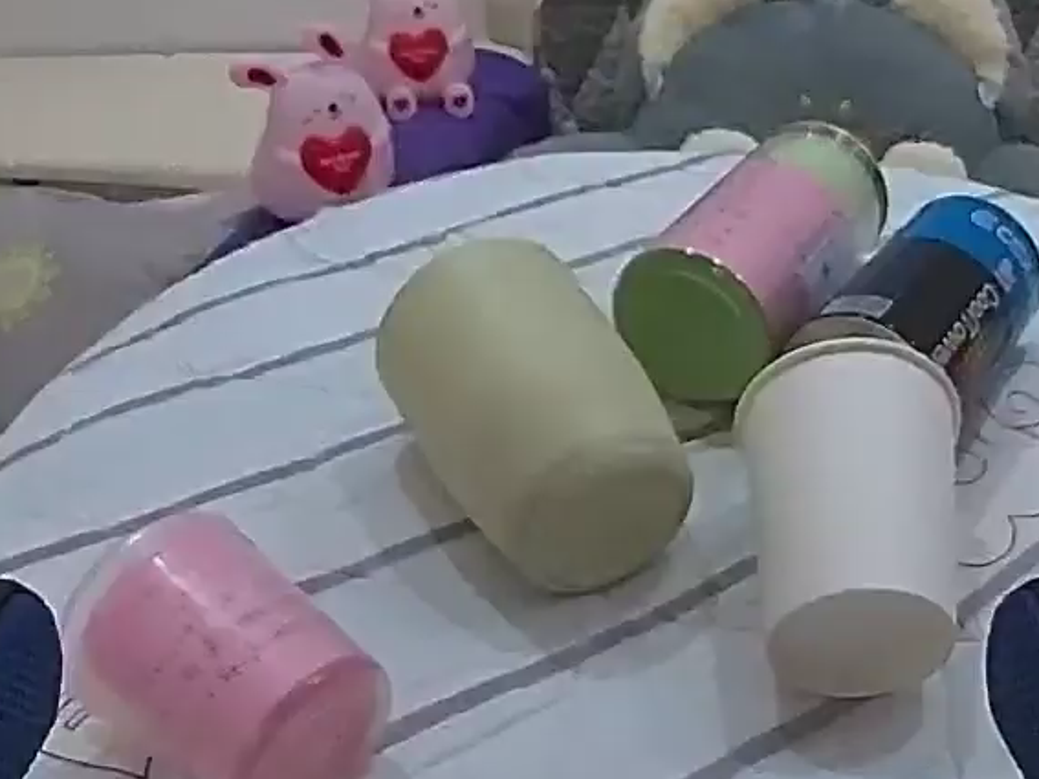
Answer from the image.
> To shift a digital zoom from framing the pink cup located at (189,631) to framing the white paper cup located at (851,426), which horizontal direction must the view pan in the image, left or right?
Right
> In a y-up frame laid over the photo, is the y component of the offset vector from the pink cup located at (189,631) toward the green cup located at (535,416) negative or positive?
Positive
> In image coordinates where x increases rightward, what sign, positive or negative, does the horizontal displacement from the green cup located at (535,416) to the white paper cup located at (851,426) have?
Positive
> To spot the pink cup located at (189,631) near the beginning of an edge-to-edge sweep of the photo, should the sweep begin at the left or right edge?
Left
